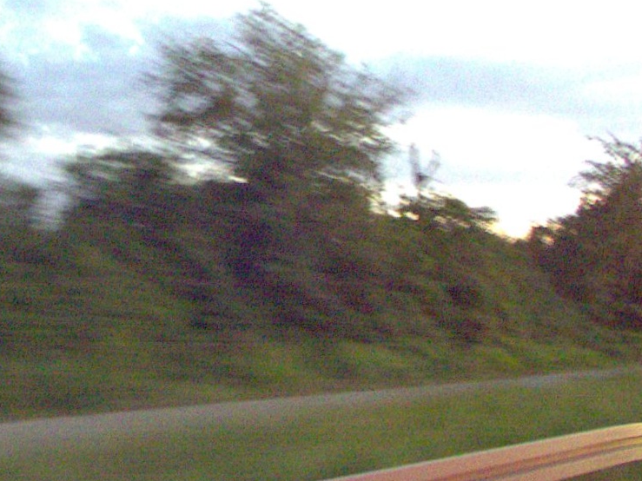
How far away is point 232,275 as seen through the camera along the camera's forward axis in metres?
21.5

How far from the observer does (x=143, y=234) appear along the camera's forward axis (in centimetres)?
1952

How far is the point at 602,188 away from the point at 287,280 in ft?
84.2

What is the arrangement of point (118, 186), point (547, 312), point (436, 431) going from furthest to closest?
point (547, 312), point (118, 186), point (436, 431)

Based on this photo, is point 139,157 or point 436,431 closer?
point 436,431

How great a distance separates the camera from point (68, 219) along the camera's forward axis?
18.9m

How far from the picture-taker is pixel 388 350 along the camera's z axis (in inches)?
800

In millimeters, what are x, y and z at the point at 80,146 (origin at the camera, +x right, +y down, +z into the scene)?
(-5834, -2293, 20771)

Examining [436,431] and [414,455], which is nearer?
[414,455]

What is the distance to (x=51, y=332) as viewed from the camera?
13893mm

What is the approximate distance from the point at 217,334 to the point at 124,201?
383 cm

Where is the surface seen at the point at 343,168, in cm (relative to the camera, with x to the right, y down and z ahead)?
(49, -177, 2303)

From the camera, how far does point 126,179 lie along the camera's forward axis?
20.9 metres

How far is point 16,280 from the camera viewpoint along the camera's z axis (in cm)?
1498

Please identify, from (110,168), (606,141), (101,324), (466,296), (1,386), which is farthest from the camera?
(606,141)

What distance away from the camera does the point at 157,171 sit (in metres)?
20.9

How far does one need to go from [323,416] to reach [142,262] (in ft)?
32.5

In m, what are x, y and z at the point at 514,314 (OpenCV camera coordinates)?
(6.01, 2.35, 29.90)

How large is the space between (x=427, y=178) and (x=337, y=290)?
53.2 ft

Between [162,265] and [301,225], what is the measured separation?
15.9 ft

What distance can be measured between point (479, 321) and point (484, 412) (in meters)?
16.2

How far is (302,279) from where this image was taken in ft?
67.8
